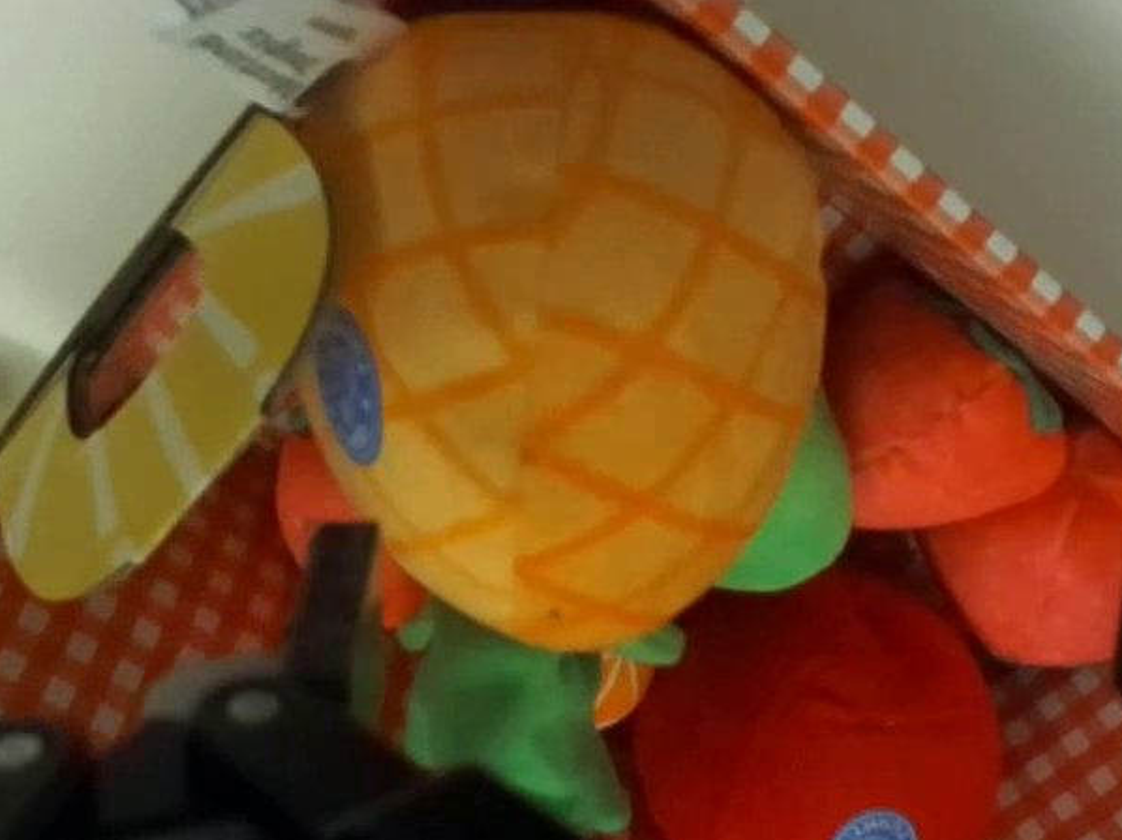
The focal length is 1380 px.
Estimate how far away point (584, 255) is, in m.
0.182
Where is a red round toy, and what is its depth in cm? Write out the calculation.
Position in the image: (820, 722)
Endpoints: (633, 719), (997, 726)
Size in pixels = √((997 − 633)² + (726 − 719)²) = 364 px
True size ≈ 7.9 cm
Distance = focal length × true size ÷ size in pixels = 1380 × 7.9 ÷ 364 = 30.0 cm
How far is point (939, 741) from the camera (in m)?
0.294
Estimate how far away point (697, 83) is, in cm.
19.7
